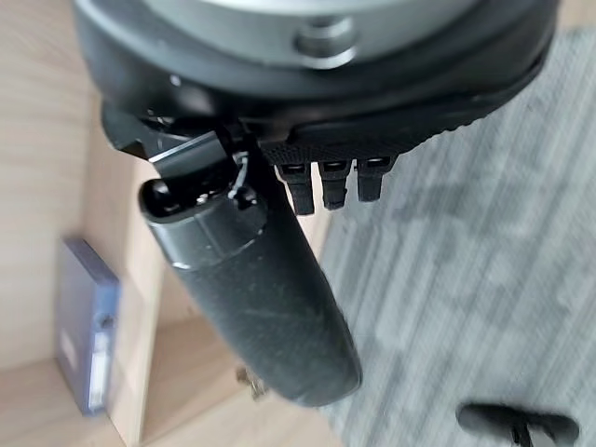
In this picture, how far from the camera is the point at (418, 365) (inches)?

25.0 in

Tell me the distance from the viewpoint to the point at (146, 189). In inches, please.

2.5 in

How far into the scene is the point at (234, 281), counting from the camera (inches)?

2.4 in

how far the point at (146, 189) from the point at (262, 345)
In inches, please.

1.8 in

Give me the depth of the point at (262, 345). In inches, please.

2.8 in

